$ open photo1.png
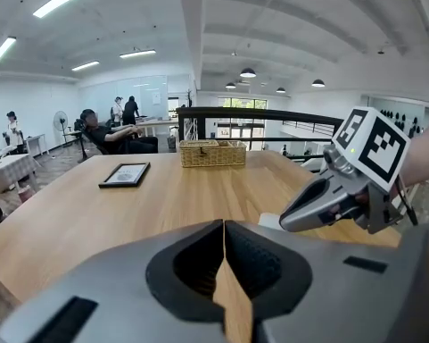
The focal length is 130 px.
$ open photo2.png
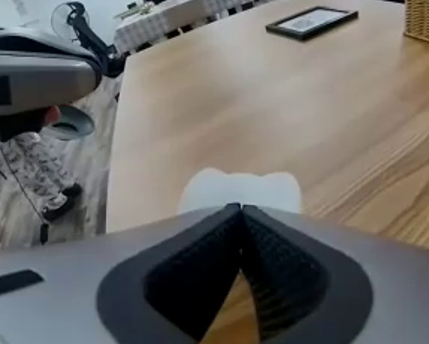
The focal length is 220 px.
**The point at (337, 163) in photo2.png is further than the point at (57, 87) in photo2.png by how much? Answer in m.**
Approx. 0.104 meters.

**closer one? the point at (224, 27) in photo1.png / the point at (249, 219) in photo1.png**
The point at (249, 219) in photo1.png.

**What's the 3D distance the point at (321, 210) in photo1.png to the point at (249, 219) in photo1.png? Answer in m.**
Approx. 0.211 meters.

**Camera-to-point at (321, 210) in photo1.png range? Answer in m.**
Approx. 0.140 meters.

